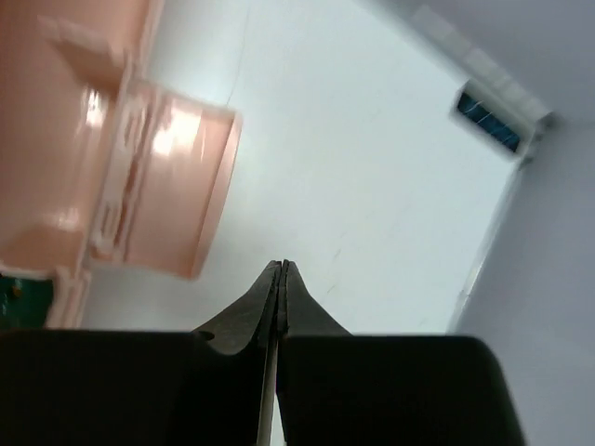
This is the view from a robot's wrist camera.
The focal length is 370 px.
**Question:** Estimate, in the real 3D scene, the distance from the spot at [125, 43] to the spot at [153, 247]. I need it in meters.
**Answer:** approximately 0.155 m

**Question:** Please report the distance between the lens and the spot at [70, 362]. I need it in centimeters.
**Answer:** approximately 3.3 cm

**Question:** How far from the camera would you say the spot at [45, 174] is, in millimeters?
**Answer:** approximately 239 mm

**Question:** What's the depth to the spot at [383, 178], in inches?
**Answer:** approximately 13.8 in

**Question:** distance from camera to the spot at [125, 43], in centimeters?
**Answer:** approximately 24.5 cm

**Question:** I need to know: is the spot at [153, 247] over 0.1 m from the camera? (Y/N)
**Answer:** Y

